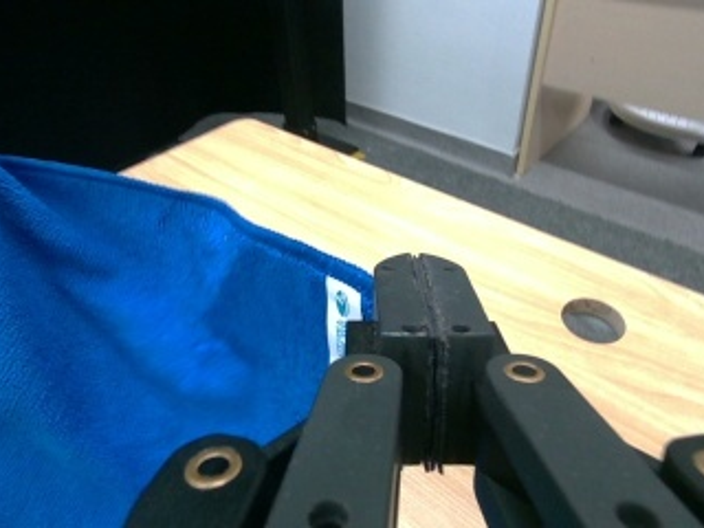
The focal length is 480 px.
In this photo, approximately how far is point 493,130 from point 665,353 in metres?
1.361

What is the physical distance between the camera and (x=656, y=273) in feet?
3.988

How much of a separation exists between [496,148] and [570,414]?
5.526 ft

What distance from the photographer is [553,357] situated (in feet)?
1.175

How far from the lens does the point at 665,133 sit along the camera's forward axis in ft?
5.311

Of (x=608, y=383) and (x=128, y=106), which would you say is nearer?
(x=608, y=383)

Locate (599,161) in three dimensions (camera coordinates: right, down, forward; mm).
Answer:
(880, -364, 1653)

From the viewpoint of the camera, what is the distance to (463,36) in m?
1.493

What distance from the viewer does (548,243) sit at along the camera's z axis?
0.459 m

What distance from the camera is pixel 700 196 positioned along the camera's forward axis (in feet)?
4.778

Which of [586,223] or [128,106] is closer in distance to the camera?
[586,223]

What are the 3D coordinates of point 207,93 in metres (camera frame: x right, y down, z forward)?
(-0.503, -0.599, 1.695)

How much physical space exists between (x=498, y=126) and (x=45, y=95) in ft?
4.417

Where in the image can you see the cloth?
(115,331)

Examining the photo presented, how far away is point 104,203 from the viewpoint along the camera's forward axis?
21.5cm

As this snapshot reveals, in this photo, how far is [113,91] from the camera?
4.770 ft

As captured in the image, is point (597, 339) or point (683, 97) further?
point (683, 97)

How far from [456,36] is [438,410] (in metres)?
1.648
